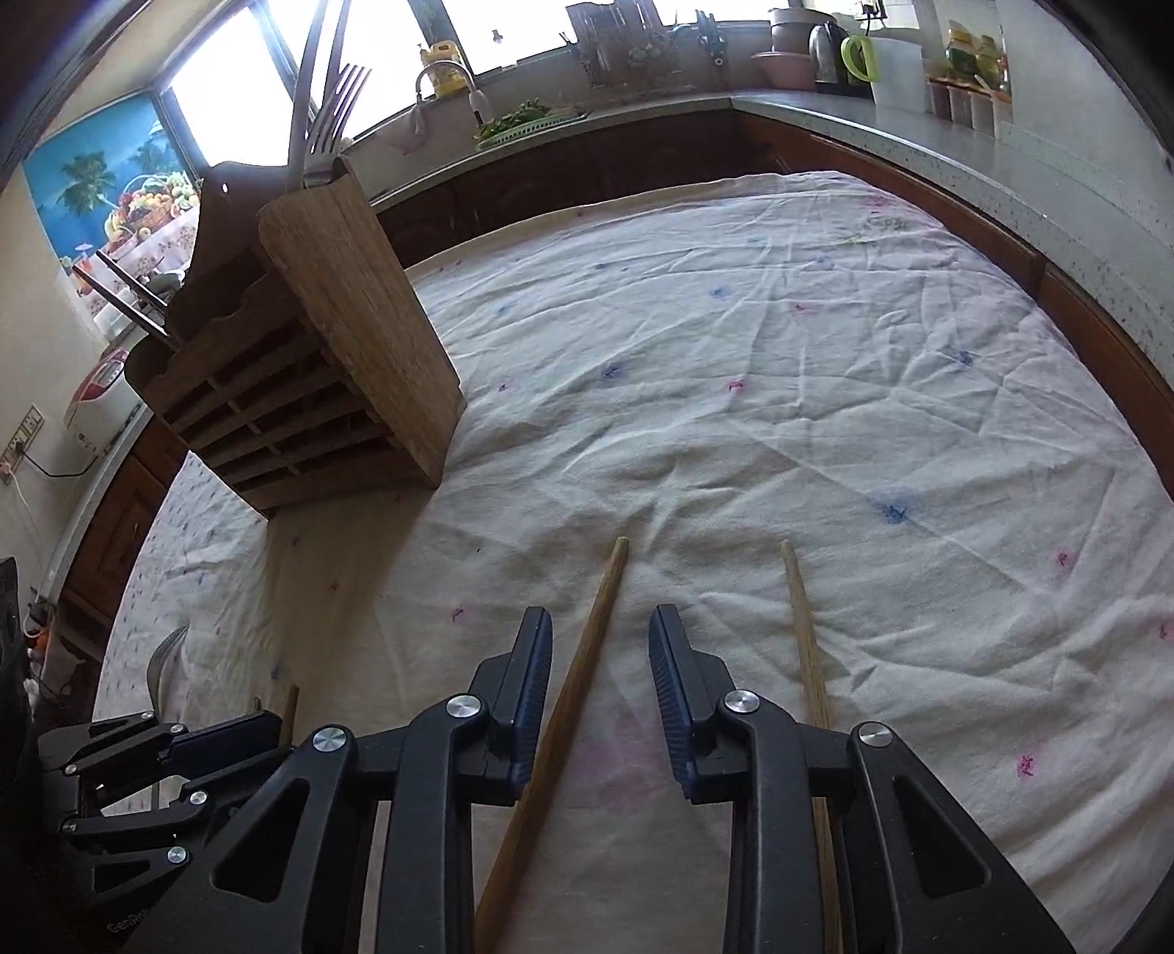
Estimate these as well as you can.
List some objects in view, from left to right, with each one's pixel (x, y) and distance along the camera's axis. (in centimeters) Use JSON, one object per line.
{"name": "wooden utensil holder", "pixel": [310, 365], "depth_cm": 13.7}
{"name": "wooden chopstick", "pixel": [519, 841], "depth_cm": 9.8}
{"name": "wooden chopstick", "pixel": [816, 699], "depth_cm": 9.9}

